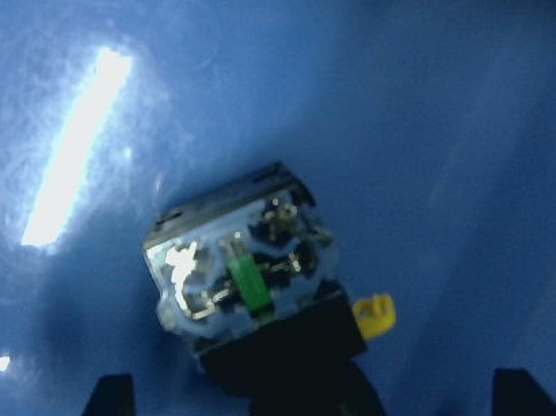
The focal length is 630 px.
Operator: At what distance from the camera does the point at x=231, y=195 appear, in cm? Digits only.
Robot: 13.6
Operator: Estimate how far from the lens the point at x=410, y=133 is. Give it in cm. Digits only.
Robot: 15.1
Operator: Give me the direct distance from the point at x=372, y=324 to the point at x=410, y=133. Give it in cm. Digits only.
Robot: 4.7
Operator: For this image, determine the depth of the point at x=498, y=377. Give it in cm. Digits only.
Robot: 14.9
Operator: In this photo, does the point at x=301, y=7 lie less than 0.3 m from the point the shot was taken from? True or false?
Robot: true
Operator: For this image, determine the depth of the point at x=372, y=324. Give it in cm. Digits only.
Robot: 13.4
